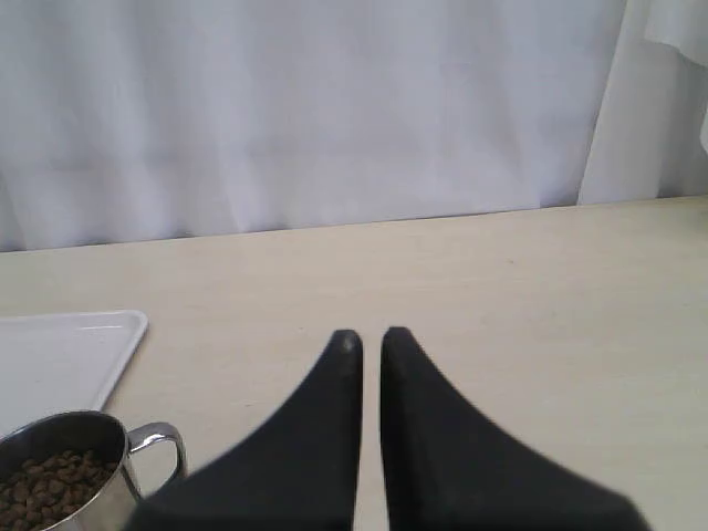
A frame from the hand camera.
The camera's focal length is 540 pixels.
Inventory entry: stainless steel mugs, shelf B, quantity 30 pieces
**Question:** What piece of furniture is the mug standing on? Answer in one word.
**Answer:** Table

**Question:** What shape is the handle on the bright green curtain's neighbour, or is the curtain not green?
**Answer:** The curtain is whitish, not green.

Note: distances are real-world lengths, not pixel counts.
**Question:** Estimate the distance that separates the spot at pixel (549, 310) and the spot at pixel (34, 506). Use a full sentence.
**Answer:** The straight-line distance between the spot at pixel (549, 310) and the spot at pixel (34, 506) is 43.6 cm.

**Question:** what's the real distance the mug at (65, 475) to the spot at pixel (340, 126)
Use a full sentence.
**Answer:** Measured in 3D, the distance from the mug at (65, 475) to the spot at pixel (340, 126) is 48.1 cm.

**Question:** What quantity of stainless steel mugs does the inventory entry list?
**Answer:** 30 pieces

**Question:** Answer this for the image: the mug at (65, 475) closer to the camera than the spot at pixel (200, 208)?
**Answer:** yes

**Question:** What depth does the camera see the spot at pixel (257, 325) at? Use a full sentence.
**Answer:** Looking through the camera, the spot at pixel (257, 325) is about 53.5 cm away.

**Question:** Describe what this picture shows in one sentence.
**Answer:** A dark two-fingered gripper is over a light wooden table with a metal mug of small brown pieces and a white tray at the left, and a pale curtain hangs behind.

